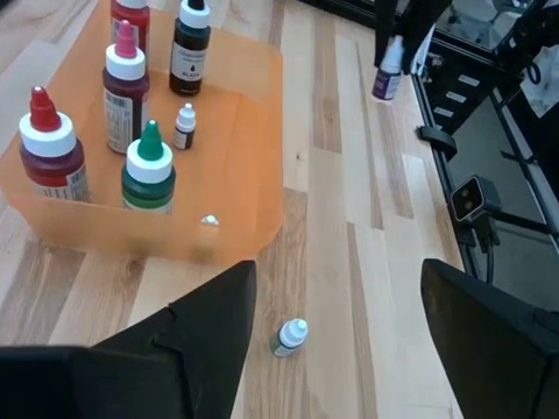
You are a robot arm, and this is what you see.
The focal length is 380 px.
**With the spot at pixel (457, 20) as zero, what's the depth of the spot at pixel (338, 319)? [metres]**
Approximately -3.06 m

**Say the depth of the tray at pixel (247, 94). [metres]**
Approximately 0.47 m

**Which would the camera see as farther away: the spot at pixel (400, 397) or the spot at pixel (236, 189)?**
The spot at pixel (236, 189)

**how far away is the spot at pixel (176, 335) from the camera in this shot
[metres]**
Approximately 0.06 m

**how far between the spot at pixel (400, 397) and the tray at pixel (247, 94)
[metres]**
Approximately 0.37 m

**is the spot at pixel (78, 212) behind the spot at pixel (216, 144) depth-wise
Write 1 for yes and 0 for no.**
0

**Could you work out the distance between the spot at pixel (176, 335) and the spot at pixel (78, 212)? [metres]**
Approximately 0.22 m

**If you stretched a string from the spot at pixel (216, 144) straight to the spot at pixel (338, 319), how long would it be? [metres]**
Approximately 0.22 m

